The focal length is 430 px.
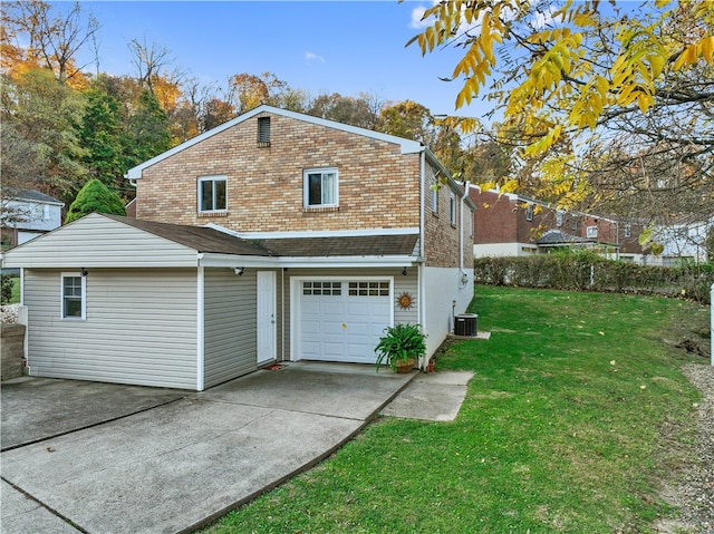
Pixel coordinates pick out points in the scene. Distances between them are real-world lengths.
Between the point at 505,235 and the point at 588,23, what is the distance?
29.7 m

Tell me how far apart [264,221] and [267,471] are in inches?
294

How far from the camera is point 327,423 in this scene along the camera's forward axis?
253 inches

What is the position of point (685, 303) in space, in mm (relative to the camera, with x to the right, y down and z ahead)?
(15427, 1729, 20094)

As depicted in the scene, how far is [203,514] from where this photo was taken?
398 centimetres

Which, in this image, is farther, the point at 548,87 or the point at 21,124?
the point at 21,124

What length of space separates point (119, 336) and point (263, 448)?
525 centimetres

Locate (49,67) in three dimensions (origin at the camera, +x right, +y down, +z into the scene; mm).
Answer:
(-22747, -14779, 31672)

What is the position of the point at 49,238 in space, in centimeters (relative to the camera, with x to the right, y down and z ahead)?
(-651, -61, 906)

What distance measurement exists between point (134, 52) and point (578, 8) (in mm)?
42268

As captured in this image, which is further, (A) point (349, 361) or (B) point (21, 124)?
(B) point (21, 124)

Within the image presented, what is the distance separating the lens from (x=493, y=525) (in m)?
3.90

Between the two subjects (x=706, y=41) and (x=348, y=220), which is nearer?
(x=706, y=41)

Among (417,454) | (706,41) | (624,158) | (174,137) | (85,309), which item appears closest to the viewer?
(706,41)

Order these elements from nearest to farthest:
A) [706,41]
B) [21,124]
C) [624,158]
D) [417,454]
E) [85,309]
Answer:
1. [706,41]
2. [624,158]
3. [417,454]
4. [85,309]
5. [21,124]

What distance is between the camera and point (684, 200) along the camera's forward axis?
4.49 m

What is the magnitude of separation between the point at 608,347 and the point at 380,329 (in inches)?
273

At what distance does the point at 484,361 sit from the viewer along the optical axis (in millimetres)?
10586

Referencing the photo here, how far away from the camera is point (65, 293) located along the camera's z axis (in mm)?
9570

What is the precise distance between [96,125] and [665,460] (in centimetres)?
3589

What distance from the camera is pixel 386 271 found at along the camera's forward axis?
400 inches

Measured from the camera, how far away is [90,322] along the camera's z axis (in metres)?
9.27

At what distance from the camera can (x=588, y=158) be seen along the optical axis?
15.1 feet
